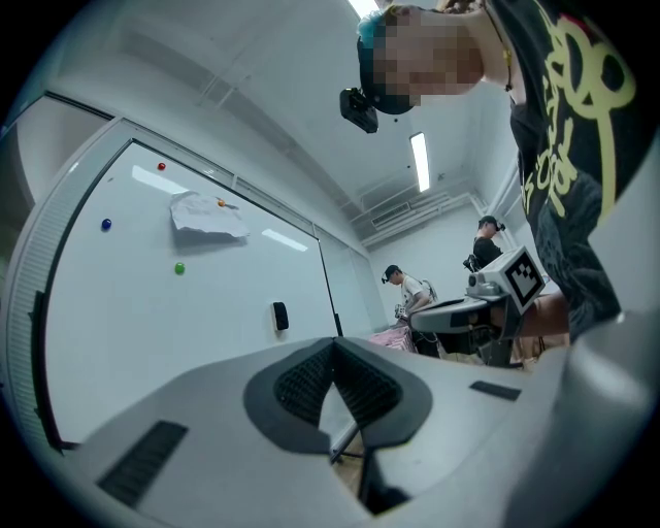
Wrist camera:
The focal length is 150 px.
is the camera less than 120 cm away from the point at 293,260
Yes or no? yes
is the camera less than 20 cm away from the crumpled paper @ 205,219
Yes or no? no
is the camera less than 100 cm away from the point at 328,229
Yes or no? no
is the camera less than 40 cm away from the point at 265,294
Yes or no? no
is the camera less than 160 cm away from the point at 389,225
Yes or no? no
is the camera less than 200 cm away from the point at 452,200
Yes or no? no
